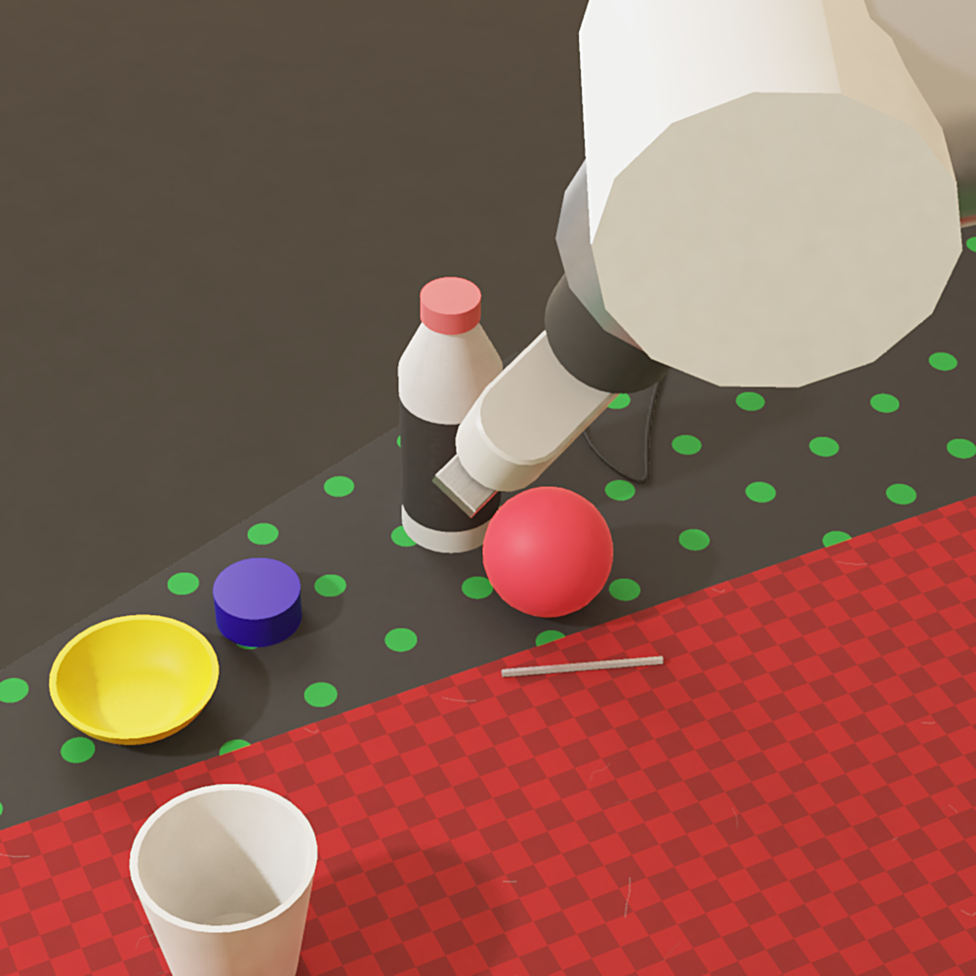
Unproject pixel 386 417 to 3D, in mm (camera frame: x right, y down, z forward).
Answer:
(-120, -84, 2712)

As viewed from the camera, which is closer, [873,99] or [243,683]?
[873,99]

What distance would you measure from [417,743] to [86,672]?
170 millimetres

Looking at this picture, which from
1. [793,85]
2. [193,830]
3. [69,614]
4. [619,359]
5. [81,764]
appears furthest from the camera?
[69,614]

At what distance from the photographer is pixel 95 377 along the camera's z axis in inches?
108.75

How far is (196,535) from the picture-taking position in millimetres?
2559

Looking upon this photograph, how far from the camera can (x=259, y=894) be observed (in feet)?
3.38

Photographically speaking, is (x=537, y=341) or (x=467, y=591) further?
(x=467, y=591)

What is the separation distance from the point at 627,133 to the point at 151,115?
2694mm

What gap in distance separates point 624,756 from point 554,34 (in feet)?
7.79

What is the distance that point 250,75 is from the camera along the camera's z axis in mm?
3262

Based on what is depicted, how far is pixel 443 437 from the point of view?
1166 millimetres

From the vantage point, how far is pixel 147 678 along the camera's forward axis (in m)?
1.15

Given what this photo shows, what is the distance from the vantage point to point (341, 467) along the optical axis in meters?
1.27

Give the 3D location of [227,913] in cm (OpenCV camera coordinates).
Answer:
(-11.8, 19.3, 103.9)

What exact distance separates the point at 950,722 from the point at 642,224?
0.62 metres

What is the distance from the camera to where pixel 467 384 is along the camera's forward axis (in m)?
1.15
